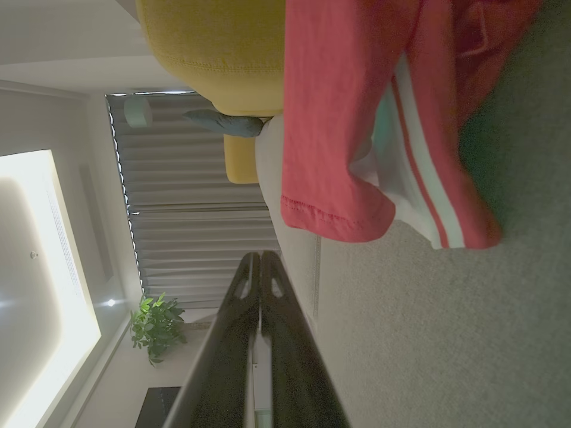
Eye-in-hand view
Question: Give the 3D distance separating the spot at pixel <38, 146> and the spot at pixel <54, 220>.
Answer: 0.729 meters

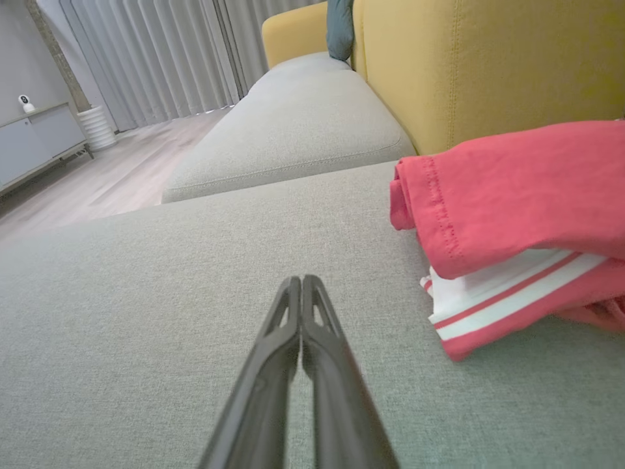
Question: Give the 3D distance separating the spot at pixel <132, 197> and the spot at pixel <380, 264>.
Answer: 1.835 meters

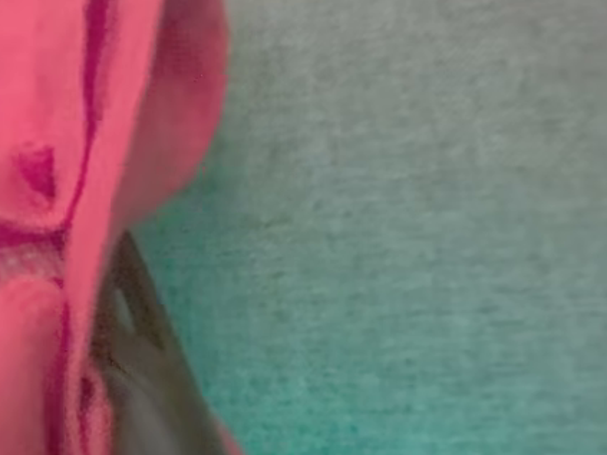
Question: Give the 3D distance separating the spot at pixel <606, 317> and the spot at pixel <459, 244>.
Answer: 0.022 meters

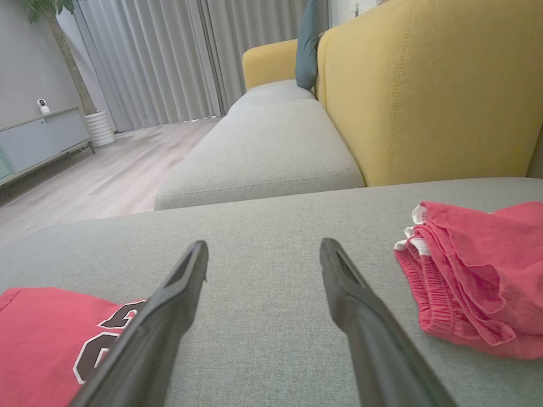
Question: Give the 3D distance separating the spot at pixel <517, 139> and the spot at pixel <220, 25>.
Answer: 3.642 meters

